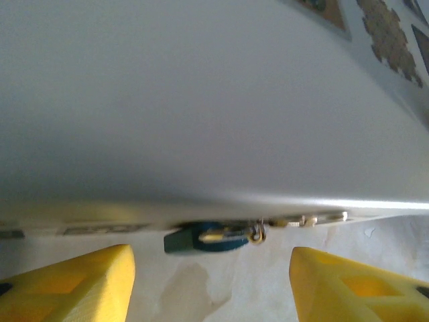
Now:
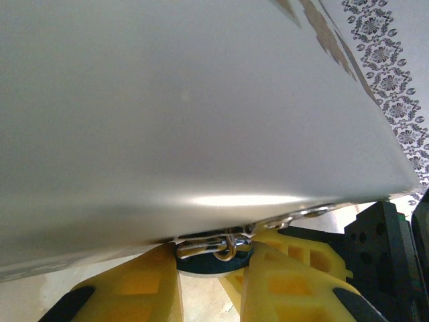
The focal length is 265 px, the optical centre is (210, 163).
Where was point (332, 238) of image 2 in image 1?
moved
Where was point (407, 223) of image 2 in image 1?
out of view
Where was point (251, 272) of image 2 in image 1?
on the gripper
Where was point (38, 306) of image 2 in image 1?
[207, 300]
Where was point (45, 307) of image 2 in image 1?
[212, 300]
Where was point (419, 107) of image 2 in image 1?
out of view
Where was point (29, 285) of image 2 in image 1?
[198, 281]
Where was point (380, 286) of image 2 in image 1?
out of view
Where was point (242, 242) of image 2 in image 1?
moved
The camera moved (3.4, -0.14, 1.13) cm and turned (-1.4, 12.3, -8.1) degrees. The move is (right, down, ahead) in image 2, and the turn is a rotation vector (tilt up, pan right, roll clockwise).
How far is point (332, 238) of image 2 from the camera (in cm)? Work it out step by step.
In image 1: it moved, so can't triangulate
Depth ≈ 13.9 cm
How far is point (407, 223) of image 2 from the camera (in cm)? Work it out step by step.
In image 1: out of view, so can't triangulate
Depth ≈ 14.2 cm
